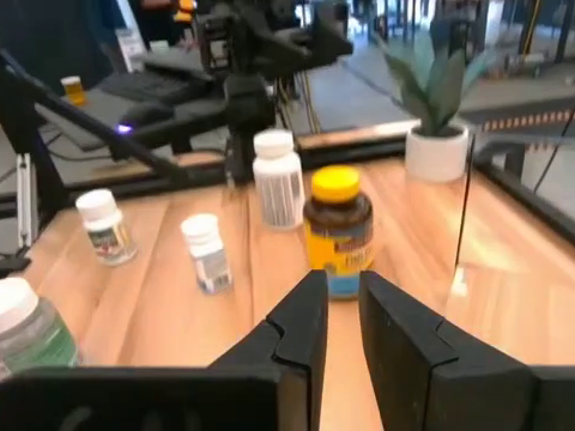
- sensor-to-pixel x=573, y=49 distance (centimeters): 396.0
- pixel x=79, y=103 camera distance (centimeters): 110.4
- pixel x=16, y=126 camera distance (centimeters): 62.7
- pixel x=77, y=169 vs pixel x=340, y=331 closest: pixel x=340, y=331
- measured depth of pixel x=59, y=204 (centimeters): 69.6
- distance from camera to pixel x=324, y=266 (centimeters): 40.5
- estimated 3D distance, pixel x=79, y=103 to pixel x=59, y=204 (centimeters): 53.0
